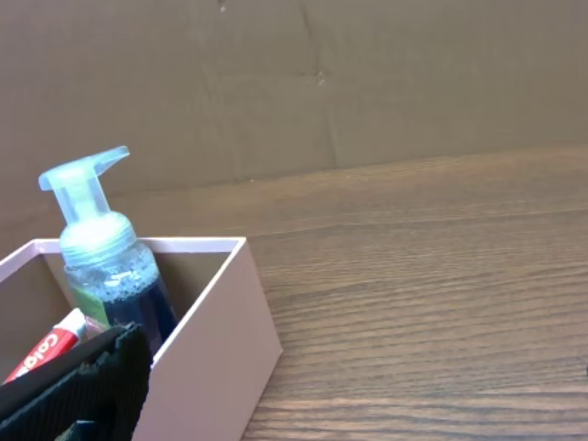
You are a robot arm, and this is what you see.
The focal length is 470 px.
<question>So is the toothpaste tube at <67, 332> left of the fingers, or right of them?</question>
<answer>left</answer>
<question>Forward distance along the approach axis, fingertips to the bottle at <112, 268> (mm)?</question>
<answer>161</answer>
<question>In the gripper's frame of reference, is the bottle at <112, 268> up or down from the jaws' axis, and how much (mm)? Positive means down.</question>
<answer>94</answer>
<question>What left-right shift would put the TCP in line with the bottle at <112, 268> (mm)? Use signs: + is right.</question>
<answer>-154</answer>
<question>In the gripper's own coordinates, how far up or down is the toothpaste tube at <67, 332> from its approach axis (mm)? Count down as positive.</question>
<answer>168</answer>
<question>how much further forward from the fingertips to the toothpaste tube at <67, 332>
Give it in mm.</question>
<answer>185</answer>
